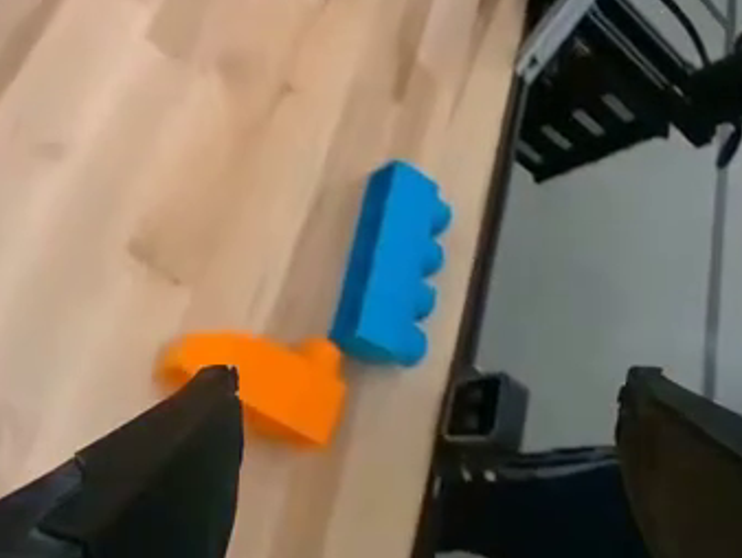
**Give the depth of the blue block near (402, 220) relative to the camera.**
0.459 m

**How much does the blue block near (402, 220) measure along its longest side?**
0.130 m

